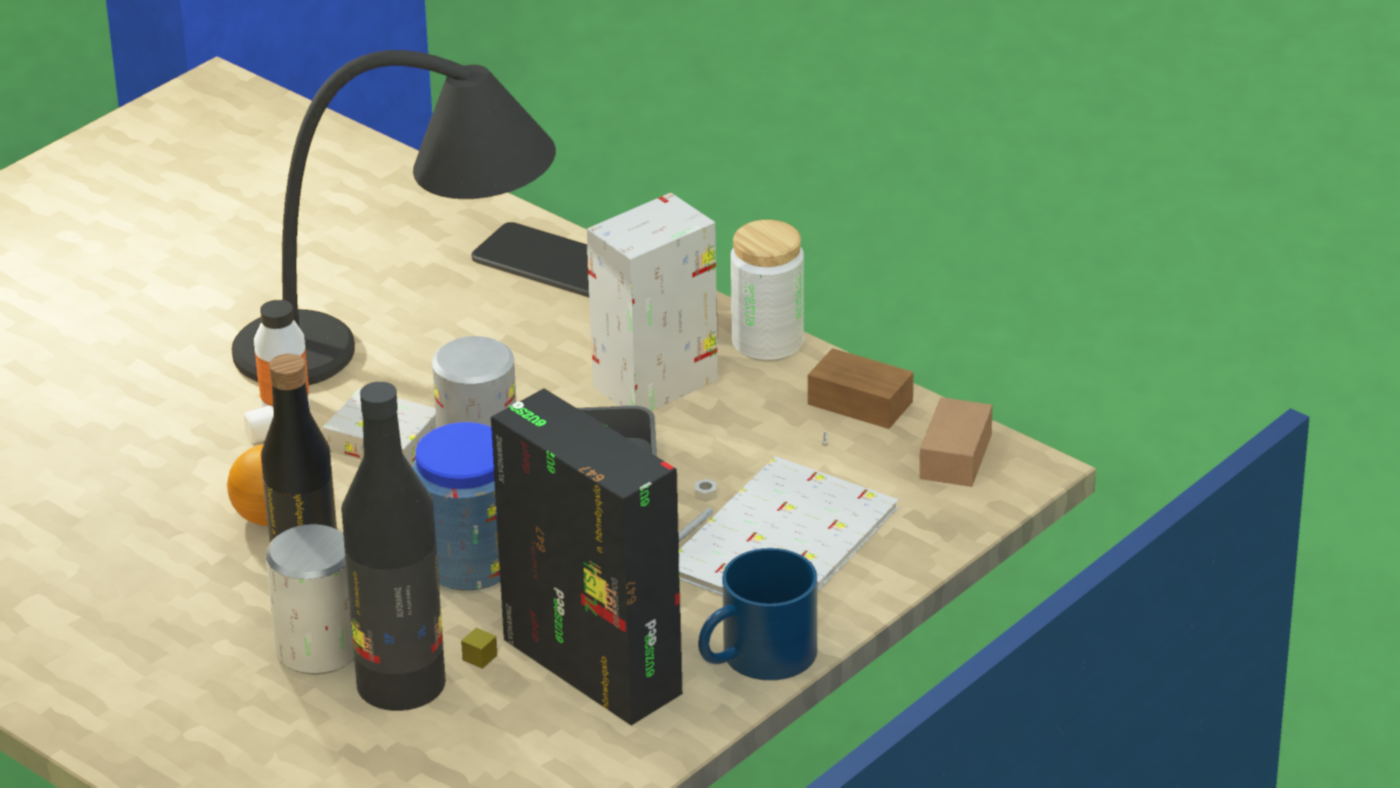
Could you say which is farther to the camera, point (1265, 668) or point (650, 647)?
point (1265, 668)

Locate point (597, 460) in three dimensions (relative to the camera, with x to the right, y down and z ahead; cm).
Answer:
(-8.3, 5.4, 314.3)

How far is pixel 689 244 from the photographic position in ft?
11.61

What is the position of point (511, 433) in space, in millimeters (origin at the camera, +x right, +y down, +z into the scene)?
(-155, 32, 3183)

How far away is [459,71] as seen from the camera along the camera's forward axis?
349.5cm

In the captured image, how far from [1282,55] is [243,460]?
2656mm

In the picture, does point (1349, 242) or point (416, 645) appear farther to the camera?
point (1349, 242)

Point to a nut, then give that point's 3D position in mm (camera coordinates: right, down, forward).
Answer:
(705, 490), at (5, 87, 3488)

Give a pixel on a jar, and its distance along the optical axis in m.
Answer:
[462, 503], 3.329 m

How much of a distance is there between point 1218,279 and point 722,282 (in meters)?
0.67

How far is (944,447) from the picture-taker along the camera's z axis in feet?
11.46

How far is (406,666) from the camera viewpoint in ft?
10.60

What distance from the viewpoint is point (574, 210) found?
5.40 m

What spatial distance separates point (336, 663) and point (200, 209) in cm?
76.9

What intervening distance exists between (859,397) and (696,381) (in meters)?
0.16

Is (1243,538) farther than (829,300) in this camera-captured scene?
No

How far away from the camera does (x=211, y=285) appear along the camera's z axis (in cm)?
379.6

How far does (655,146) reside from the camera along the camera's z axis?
5.53 metres

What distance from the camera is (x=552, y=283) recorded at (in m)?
3.78
